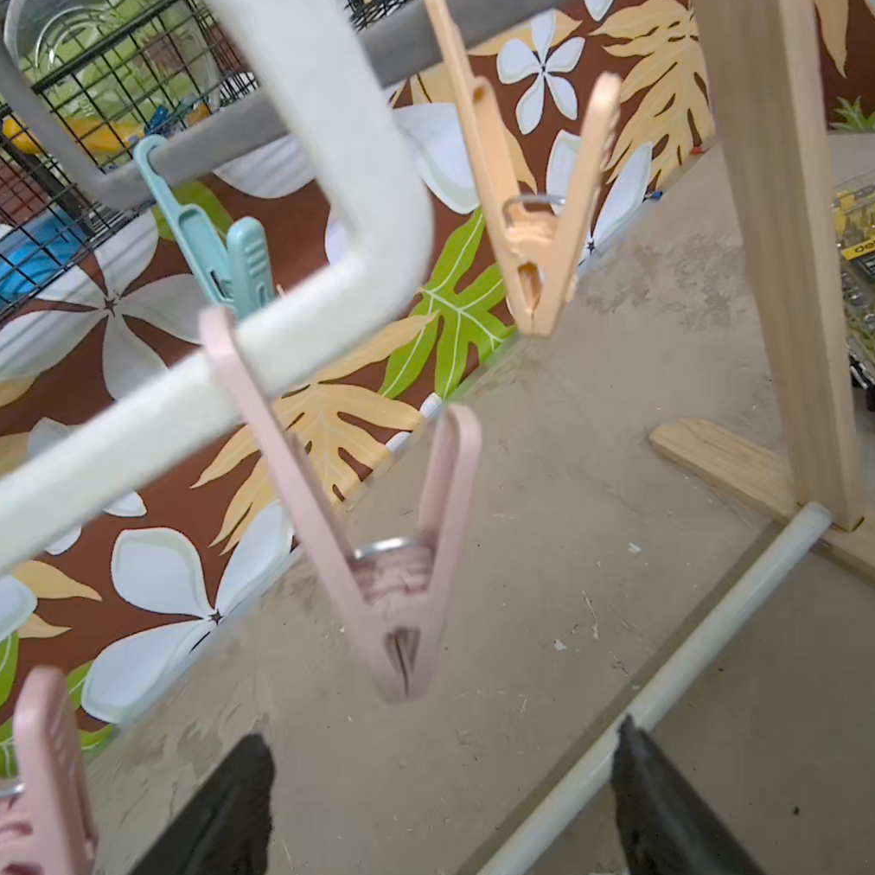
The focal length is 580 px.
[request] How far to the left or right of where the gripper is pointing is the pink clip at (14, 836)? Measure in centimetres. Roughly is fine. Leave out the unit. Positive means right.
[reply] -8
